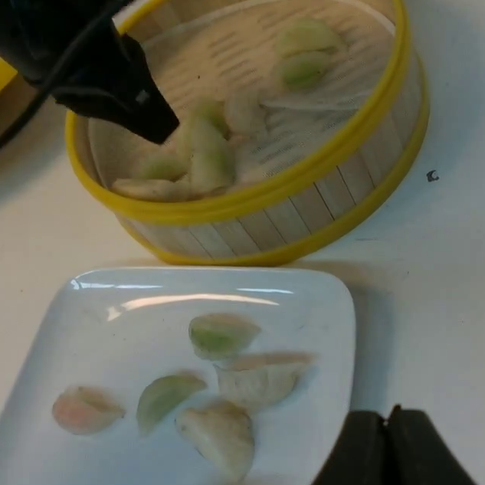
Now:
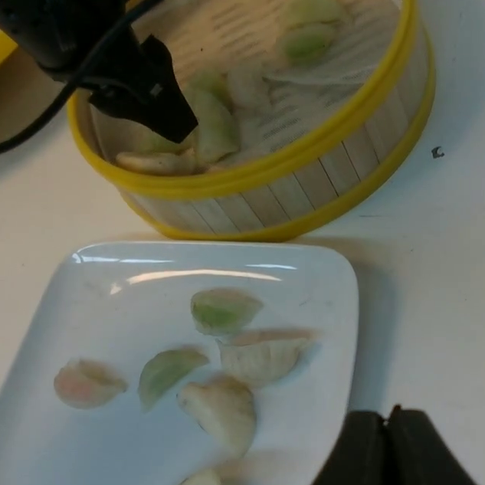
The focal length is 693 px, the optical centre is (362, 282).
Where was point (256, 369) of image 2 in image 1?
[253, 394]
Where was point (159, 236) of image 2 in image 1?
[157, 261]
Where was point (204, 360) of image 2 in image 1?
[201, 385]
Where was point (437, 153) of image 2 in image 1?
[432, 177]
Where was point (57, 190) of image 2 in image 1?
[56, 217]
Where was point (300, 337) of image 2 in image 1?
[298, 361]
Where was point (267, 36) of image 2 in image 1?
[262, 63]
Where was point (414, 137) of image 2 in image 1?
[409, 161]
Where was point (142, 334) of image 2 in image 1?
[140, 359]
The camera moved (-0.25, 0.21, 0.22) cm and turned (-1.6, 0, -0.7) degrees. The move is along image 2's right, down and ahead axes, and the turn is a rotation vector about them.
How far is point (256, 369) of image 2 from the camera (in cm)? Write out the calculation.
Same point in image 1: (253, 394)
Lens distortion: small
Without the rotation = (253, 394) rotated by (1.6, 0, 0.7) degrees = (252, 373)
Parallax in x = 252 - 256 = -4 px, too small to triangulate
Depth ~ 40.5 cm
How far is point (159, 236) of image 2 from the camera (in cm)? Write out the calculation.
Same point in image 1: (157, 261)
Lens distortion: small
Without the rotation = (157, 261) rotated by (1.6, 0, 0.7) degrees = (157, 239)
Parallax in y = 239 - 236 = 3 px, too small to triangulate
Depth ~ 49.8 cm
